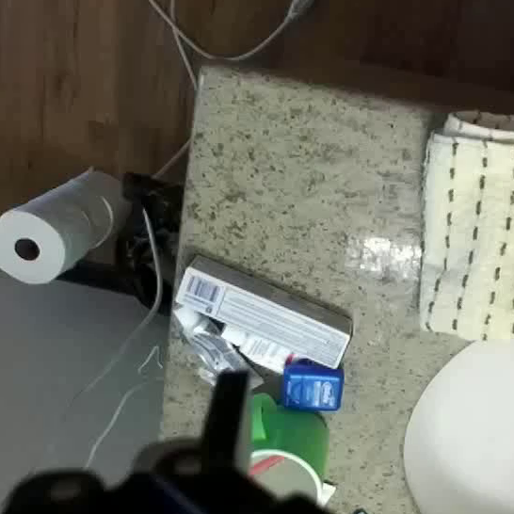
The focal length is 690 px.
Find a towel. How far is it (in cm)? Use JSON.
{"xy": [502, 167], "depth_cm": 47.4}
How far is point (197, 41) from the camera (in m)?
1.313
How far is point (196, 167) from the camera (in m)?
0.547
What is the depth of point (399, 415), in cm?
60.4
